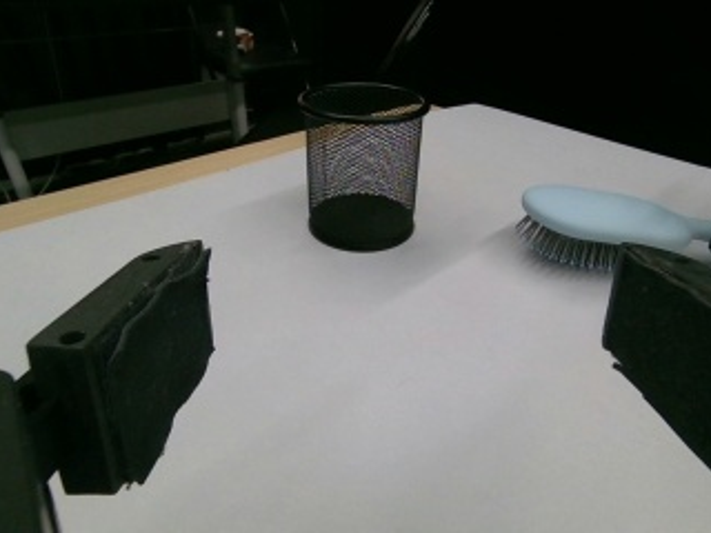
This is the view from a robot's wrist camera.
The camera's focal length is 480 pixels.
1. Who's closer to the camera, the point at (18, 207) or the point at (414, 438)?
the point at (414, 438)
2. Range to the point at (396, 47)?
35.9 inches
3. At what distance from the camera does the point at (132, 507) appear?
7.6 inches
